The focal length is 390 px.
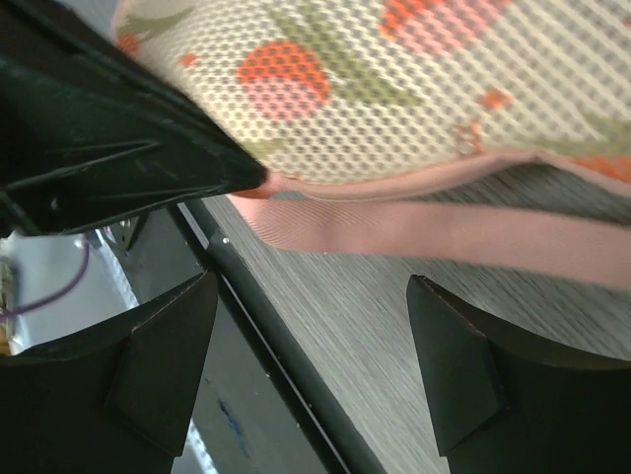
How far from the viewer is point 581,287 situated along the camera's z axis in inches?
5.71

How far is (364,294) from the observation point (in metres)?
0.209

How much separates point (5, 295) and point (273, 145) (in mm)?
800

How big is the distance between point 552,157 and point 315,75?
0.218ft

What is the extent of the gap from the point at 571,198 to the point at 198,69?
0.142 m

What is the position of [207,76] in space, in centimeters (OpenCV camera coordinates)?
(-3.5, -5.0, 12.1)

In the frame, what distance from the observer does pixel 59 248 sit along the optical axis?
52.8cm

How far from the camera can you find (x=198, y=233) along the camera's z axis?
0.321 meters

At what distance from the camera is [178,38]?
0.421ft

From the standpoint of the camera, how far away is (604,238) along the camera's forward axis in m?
0.138

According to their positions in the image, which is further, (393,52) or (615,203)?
(615,203)

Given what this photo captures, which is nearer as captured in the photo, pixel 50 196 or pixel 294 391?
pixel 50 196

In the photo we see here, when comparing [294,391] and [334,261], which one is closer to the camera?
[334,261]

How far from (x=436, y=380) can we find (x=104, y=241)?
0.409m

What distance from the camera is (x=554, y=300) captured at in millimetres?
151

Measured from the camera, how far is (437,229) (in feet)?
0.568

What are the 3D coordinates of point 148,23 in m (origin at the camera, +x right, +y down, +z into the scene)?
(-0.060, -0.076, 0.137)
